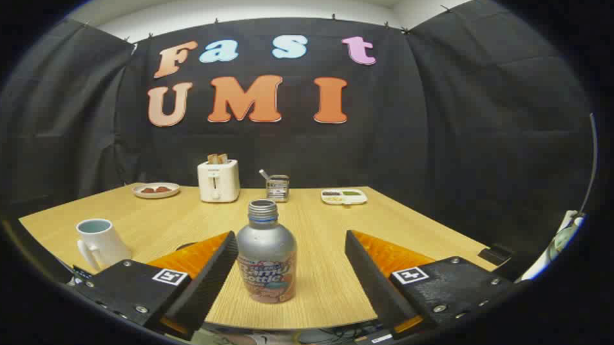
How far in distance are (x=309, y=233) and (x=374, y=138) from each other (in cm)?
61.8

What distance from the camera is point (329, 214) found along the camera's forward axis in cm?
56.4

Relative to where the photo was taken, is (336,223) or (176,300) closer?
(176,300)

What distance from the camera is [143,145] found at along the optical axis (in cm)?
75.2

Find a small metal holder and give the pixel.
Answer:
[276,187]

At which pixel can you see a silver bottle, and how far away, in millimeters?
(266, 253), 179 millimeters

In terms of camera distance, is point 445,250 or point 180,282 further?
point 445,250

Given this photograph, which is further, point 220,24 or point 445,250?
point 220,24

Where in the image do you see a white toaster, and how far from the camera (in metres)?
(218, 179), 0.590 metres

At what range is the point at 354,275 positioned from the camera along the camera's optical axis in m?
0.273

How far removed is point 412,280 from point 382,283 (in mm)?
14

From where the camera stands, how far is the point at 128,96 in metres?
0.645

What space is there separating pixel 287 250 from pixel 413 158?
0.880 m

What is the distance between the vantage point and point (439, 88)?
30.47 inches

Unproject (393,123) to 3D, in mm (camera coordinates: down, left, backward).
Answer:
(-240, -390, -859)

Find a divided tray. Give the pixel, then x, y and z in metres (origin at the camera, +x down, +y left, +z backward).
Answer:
(344,197), at (0.093, -0.122, -0.674)

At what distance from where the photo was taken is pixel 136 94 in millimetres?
675

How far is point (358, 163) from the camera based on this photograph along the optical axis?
2.939ft

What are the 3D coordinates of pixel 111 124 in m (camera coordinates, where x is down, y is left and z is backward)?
(-0.230, 0.849, -0.602)

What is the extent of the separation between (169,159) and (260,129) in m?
0.450

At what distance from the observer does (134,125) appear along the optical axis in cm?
70.0
